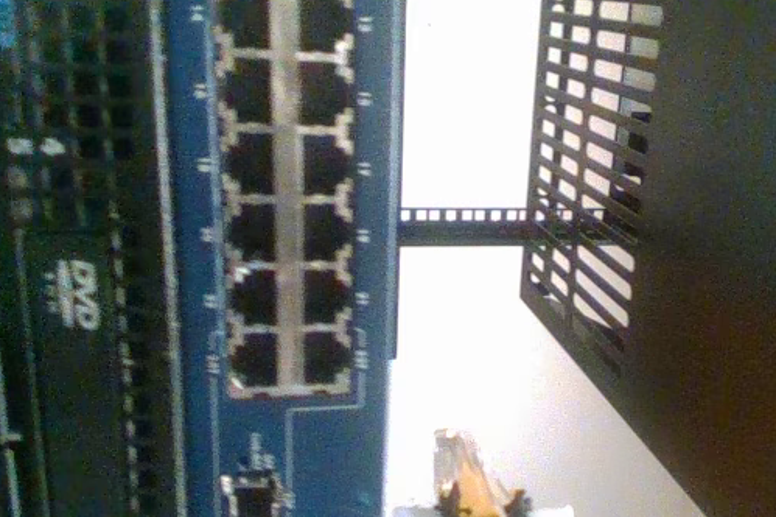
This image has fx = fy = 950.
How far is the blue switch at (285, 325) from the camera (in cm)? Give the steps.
Actual span ~ 4.4 cm
Edge pixels: (182, 325), (394, 325)
Span in the image = 394 - 182 = 212 px
Distance from the camera = focal length * actual span / span in the image = 950 * 4.4 / 212 = 19.7 cm
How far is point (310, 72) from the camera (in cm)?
18.5
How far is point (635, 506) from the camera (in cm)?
333.9
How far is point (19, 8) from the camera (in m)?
0.160
